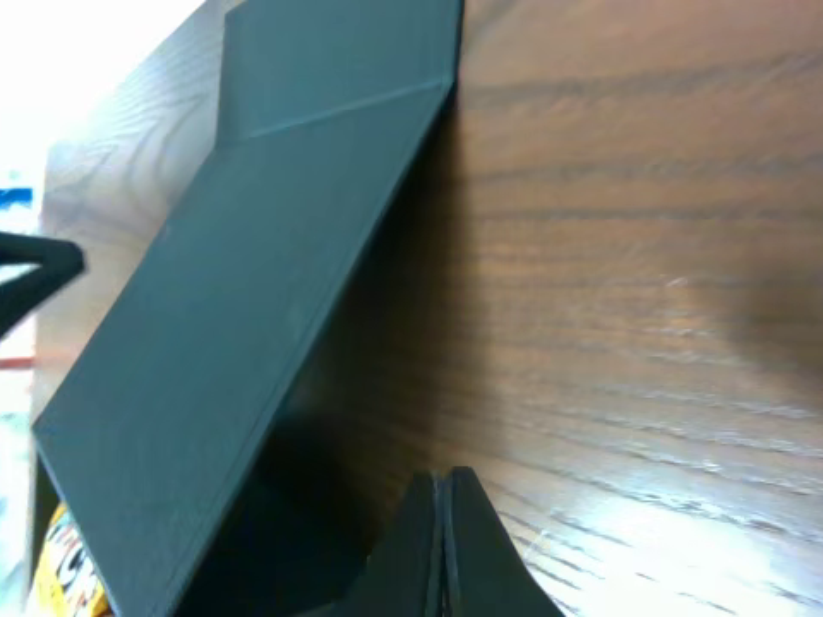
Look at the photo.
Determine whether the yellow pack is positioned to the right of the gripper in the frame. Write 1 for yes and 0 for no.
0
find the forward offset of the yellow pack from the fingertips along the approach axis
8.6 cm
